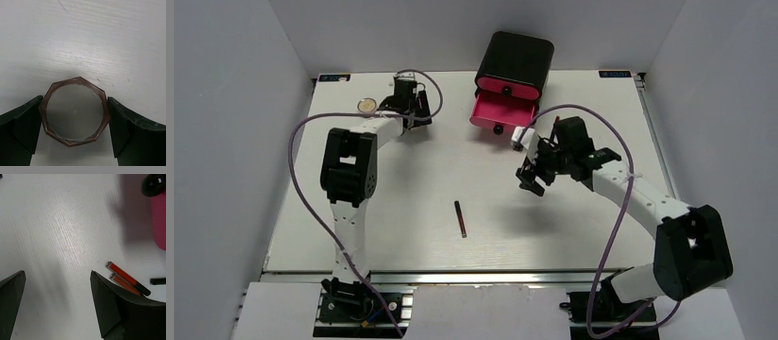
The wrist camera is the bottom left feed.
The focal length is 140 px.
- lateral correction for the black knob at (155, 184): Right 12.3 centimeters.
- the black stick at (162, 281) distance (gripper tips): 23.7 centimeters.
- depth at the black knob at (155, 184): 17.1 centimeters.
